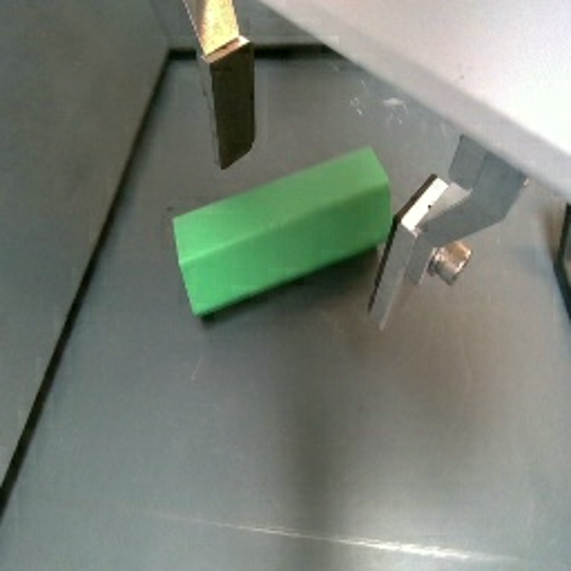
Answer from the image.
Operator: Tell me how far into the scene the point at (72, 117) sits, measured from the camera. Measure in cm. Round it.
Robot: I'd estimate 20cm.
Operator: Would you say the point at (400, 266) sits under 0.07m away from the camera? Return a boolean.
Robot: False
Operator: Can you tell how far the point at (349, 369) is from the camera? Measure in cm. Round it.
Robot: Looks like 16cm.
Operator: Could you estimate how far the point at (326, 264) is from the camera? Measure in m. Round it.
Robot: About 0.17m from the camera.
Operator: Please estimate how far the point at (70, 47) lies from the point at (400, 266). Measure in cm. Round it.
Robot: It comes to 22cm.
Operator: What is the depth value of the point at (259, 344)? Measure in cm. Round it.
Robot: I'd estimate 17cm.
